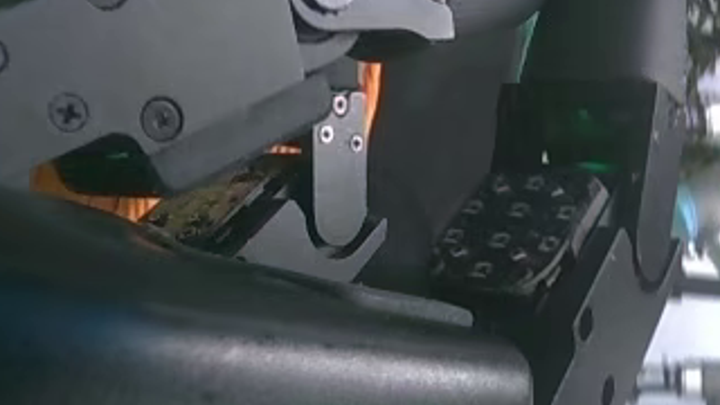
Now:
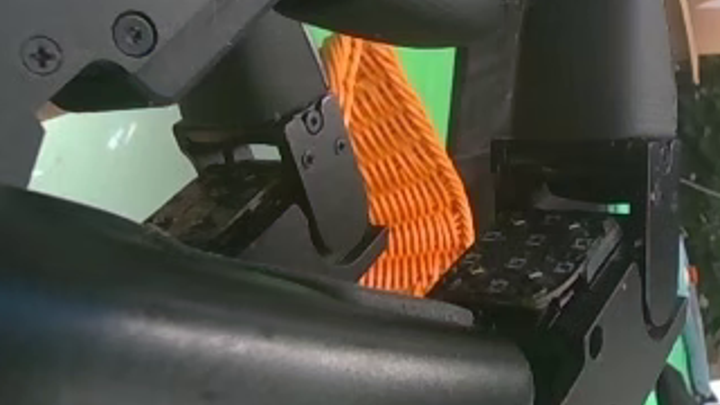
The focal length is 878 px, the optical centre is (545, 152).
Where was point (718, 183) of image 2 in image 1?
hidden
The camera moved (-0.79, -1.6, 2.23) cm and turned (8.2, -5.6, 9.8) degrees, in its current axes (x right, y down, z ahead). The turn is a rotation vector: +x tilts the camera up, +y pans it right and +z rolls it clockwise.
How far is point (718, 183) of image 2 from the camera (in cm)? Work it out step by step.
Same point in image 1: hidden, so can't triangulate
Depth: about 460.2 cm
